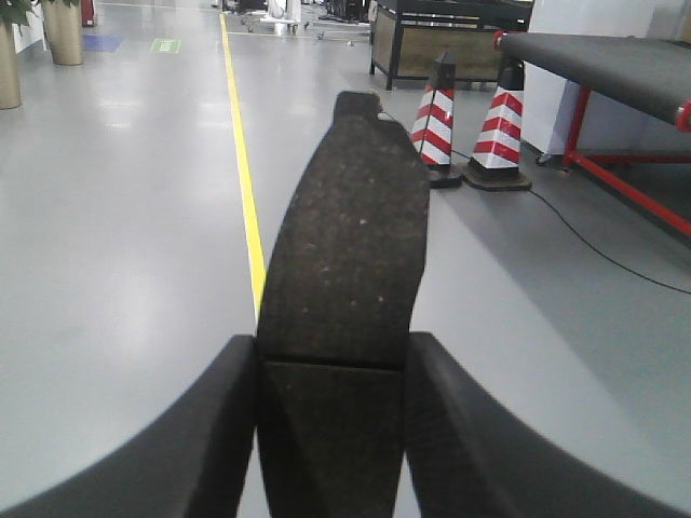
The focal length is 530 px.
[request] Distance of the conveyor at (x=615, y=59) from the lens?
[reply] 2.12 m.
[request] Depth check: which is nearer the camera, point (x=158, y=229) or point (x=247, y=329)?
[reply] Point (x=247, y=329).
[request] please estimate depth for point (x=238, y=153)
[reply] 2.97 m.
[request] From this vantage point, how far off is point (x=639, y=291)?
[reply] 2.05 m.
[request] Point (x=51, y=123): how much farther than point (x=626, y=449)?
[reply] 1.83 m.
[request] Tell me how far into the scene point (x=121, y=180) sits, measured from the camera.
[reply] 2.58 m.
